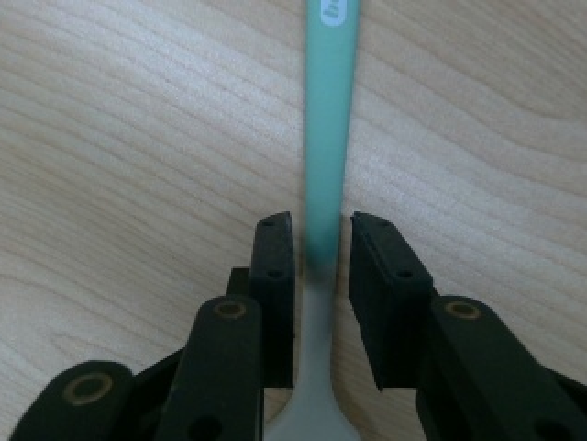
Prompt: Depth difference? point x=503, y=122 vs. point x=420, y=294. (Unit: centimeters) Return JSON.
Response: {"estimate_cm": 4.4}

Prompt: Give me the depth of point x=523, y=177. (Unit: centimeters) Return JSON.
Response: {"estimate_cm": 11.7}

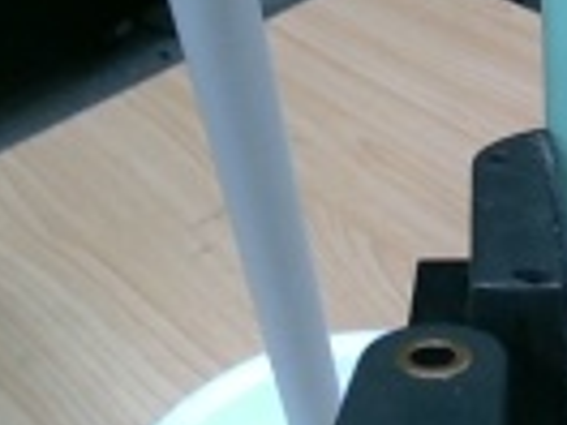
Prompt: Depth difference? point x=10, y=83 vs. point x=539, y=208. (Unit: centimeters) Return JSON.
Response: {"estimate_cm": 170.3}

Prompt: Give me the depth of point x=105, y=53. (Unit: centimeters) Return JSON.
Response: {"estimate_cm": 188.6}

